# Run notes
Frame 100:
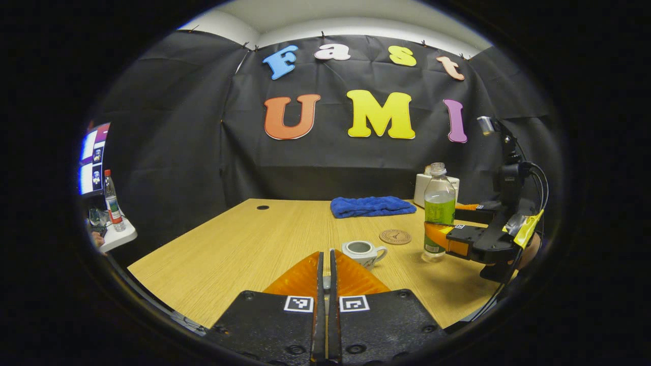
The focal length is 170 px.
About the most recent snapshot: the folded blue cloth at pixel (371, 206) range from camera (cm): 55.9
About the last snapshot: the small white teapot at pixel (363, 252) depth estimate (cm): 24.7
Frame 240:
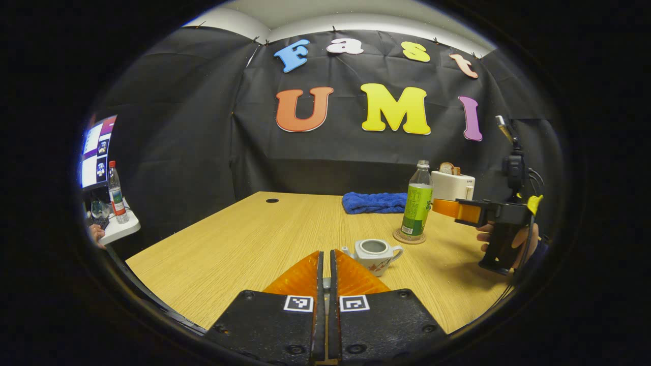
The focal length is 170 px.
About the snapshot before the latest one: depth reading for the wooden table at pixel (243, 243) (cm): 34.0
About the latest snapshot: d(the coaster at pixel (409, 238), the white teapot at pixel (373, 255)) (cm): 18.1
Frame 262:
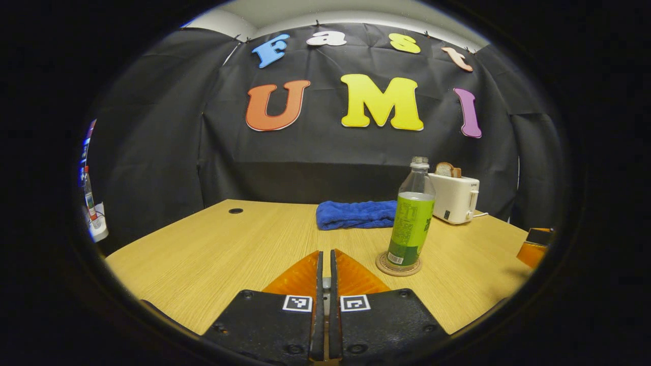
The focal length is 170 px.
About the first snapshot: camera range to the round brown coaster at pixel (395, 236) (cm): 38.0
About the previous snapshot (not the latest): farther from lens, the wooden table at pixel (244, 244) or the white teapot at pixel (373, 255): wooden table
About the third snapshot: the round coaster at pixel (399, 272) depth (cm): 21.4
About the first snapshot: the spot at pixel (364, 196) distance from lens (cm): 76.0
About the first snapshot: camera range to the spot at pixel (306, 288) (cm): 8.3
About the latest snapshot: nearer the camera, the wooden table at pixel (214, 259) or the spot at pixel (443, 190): wooden table at pixel (214, 259)
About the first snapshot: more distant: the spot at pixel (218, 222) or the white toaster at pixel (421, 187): white toaster at pixel (421, 187)
